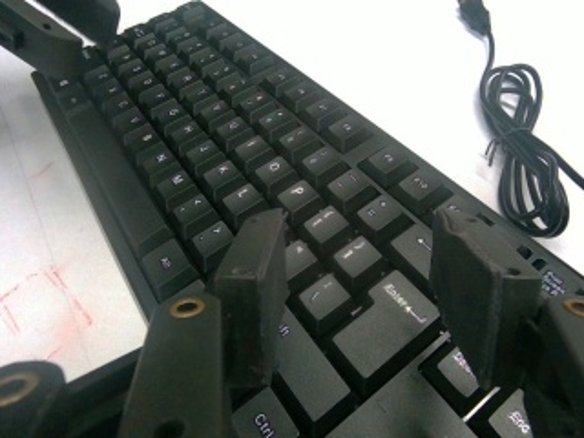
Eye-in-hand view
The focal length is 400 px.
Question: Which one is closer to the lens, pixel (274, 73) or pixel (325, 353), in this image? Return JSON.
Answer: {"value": "pixel (325, 353)"}

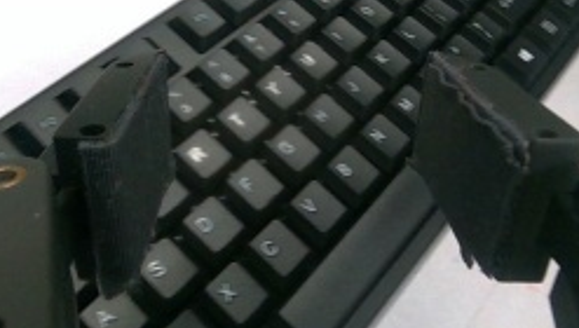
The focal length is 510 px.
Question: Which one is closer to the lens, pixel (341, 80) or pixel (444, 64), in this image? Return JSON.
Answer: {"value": "pixel (444, 64)"}

